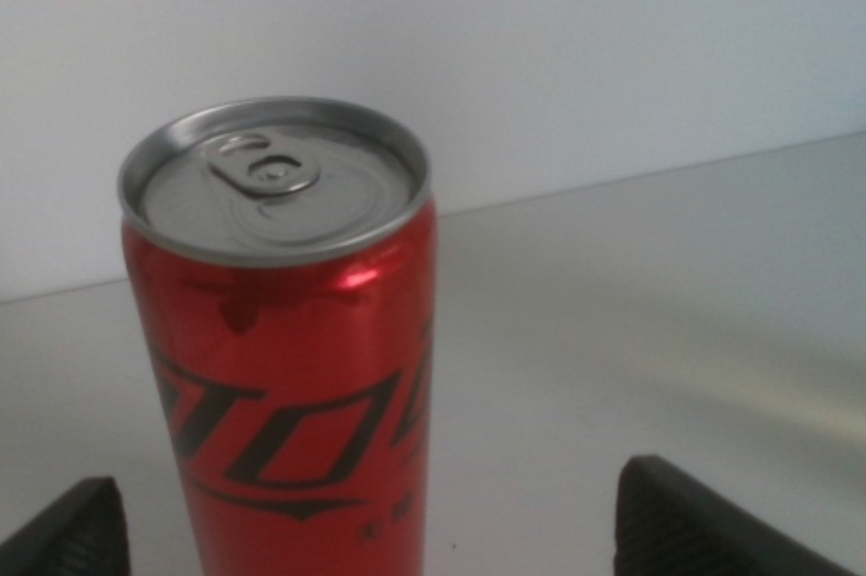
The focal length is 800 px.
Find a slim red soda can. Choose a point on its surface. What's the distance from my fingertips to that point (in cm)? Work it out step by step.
Where the fingertips would meet: pixel (376, 530), depth ≈ 11.9 cm
Slim red soda can: pixel (281, 228), depth ≈ 17.4 cm
Ahead = object depth − fingertip depth = 17.4 − 11.9 = 5.5 cm
Right of the fingertips ≈ -1.9 cm
Down from the fingertips ≈ -5.1 cm
Distance = √(ahead² + right² + down²) = √(5.5² + (-1.9)² + (-5.1)²) = 7.7 cm
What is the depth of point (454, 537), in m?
0.252
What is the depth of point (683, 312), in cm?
34.3
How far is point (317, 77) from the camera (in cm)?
34.4
